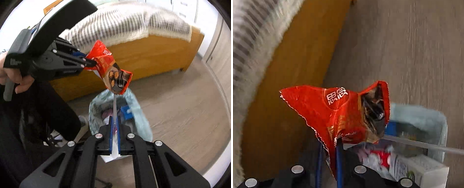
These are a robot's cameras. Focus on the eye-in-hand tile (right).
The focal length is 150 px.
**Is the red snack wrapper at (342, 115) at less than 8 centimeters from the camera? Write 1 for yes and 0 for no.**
0

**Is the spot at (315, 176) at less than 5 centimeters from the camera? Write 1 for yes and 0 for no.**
0

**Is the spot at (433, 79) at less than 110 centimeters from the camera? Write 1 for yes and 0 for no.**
1

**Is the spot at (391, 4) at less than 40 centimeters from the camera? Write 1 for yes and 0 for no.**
0

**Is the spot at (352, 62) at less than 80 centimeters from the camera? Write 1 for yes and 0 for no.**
1

